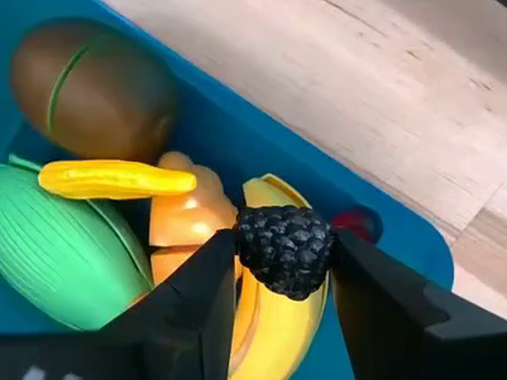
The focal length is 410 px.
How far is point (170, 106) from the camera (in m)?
0.16
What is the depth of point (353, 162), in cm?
17.9
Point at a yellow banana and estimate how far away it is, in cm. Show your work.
Pixel: (94, 178)
Edges: (38, 179), (195, 179)
Apparent span = 195 - 38 = 157 px
Actual span ≈ 6.1 cm
Depth = focal length * actual span / apparent span = 410 * 6.1 / 157 = 15.9 cm
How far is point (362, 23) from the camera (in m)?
0.17
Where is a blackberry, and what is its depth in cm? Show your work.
Pixel: (285, 235)
Edges: (277, 292), (288, 207)
Apparent span = sqrt((288 - 277)^2 + (292 - 207)^2) = 86 px
Actual span ≈ 2.1 cm
Depth = focal length * actual span / apparent span = 410 * 2.1 / 86 = 10.0 cm
